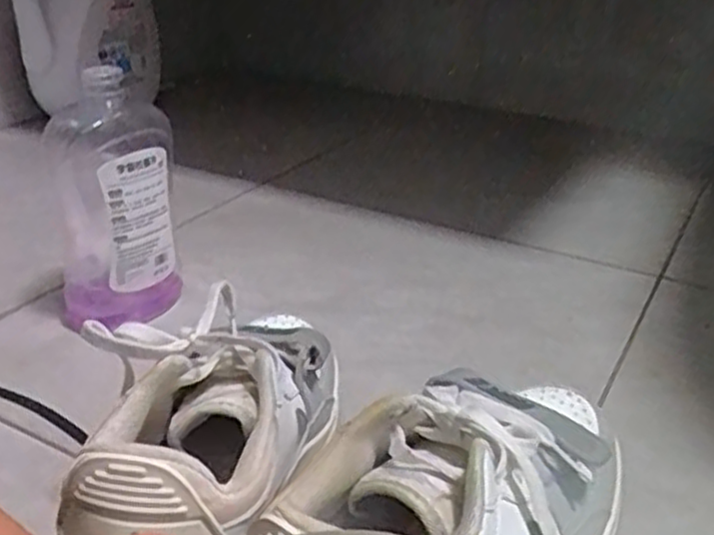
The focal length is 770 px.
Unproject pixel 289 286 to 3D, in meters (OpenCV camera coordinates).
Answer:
(-0.055, 0.016, 0.616)

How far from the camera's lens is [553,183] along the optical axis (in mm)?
878

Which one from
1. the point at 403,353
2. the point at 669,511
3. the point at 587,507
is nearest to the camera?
the point at 587,507

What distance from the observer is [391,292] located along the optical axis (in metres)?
0.606

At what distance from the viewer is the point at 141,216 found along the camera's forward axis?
52.3 cm

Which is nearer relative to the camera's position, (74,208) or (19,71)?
(74,208)

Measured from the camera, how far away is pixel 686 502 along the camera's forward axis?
400mm

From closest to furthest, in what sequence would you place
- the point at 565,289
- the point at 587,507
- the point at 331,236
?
the point at 587,507 < the point at 565,289 < the point at 331,236

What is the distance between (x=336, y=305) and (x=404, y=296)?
56 mm

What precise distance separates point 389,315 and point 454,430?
25.6cm

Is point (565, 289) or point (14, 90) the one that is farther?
point (14, 90)

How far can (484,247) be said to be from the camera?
68.7cm

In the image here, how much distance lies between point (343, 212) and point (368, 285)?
148 millimetres

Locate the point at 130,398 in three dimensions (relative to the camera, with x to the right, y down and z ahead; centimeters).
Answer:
(-9.7, 5.6, 32.6)

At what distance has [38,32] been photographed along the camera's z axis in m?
0.907

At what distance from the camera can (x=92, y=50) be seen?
944 millimetres

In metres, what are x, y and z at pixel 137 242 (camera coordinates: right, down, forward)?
(-0.151, -0.017, 0.527)

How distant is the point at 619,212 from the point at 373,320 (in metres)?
0.304

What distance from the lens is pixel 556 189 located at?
2.847 ft

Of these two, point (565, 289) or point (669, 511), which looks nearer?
point (669, 511)

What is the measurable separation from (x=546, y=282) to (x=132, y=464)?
1.418 feet

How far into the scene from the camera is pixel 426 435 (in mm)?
330

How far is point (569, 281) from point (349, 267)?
0.595 ft
